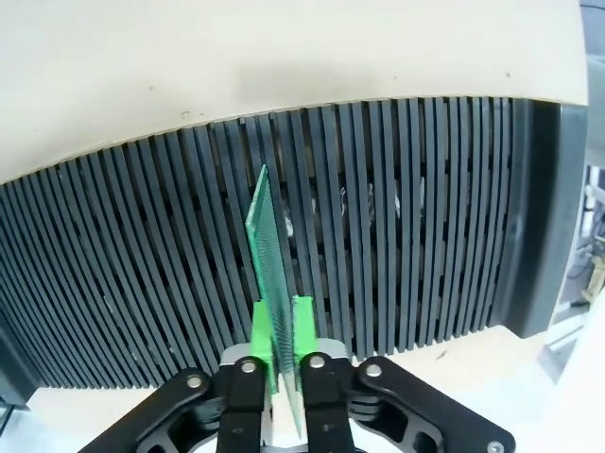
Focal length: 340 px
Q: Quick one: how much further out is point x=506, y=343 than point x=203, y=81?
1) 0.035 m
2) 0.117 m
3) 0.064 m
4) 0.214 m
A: 2) 0.117 m
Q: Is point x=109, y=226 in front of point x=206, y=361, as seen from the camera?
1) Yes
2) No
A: 1) Yes
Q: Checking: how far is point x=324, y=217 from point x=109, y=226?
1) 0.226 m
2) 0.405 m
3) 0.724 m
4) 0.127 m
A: 4) 0.127 m
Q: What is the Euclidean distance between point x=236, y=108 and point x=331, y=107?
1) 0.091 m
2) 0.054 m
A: 2) 0.054 m
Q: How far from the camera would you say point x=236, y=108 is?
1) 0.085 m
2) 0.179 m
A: 2) 0.179 m
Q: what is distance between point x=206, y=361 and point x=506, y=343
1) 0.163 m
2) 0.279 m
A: 2) 0.279 m
